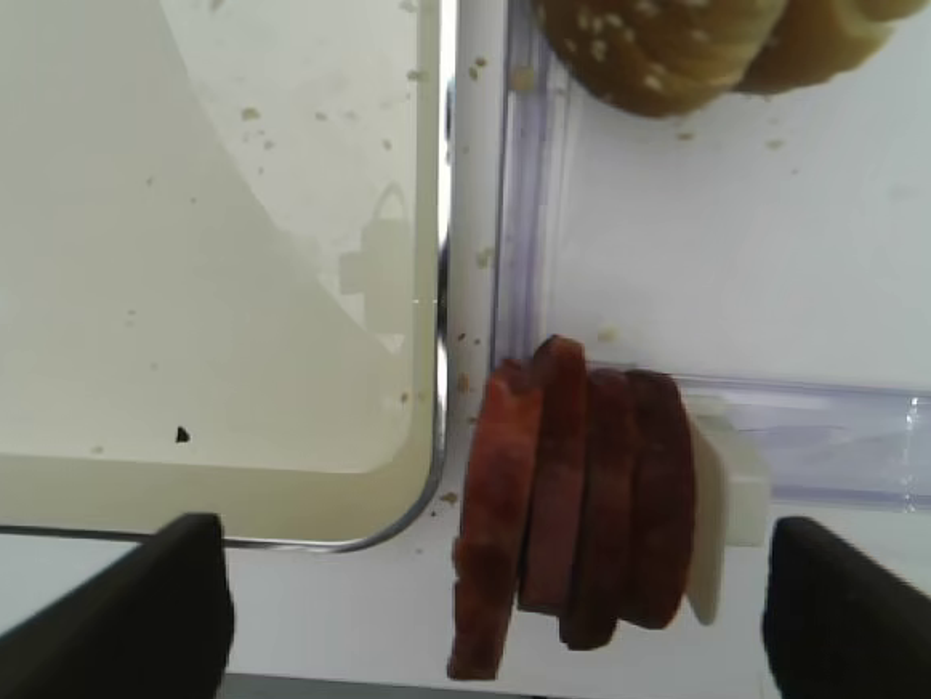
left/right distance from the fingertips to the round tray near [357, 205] I can't find the round tray in this picture.
